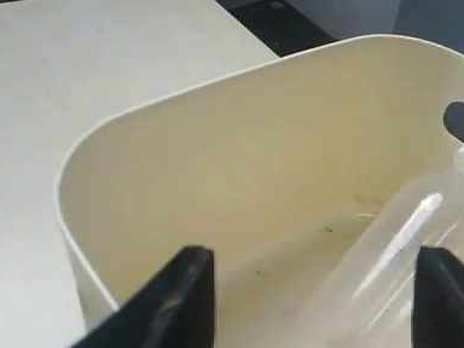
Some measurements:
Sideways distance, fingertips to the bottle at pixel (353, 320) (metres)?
Right: 0.021 metres
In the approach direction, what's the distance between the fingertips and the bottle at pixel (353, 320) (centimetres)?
18.1 centimetres
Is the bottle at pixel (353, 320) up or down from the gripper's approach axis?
Down
